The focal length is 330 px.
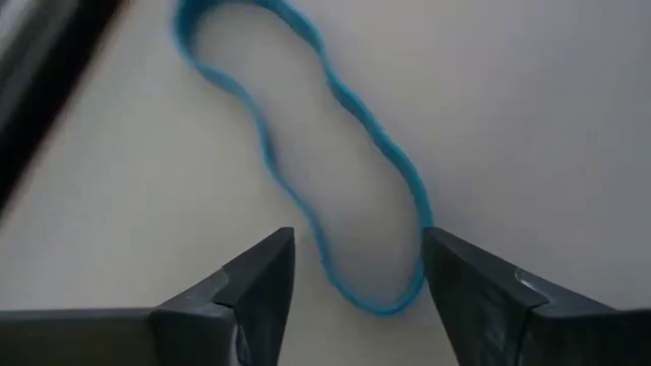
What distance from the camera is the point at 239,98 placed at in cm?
14.4

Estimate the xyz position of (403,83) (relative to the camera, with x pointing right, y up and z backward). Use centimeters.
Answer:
(3.2, 4.4, -14.2)

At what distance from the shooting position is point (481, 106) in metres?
0.138

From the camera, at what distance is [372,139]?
138mm

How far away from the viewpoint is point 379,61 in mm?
145

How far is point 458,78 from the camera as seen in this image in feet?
0.464

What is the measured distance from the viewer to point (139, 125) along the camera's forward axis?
0.143m

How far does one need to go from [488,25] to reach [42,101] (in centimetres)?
19.9

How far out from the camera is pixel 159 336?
0.037 meters

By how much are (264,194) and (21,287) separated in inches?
4.10

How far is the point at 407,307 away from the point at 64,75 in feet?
0.581

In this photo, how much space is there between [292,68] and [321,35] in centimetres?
2.1

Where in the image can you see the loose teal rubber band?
(336, 183)

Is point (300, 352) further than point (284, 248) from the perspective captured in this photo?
Yes

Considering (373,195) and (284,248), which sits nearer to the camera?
(284,248)

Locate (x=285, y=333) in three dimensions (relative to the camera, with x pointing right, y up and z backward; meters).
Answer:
(-0.016, -0.056, -0.124)

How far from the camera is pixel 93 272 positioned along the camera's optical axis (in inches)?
5.18
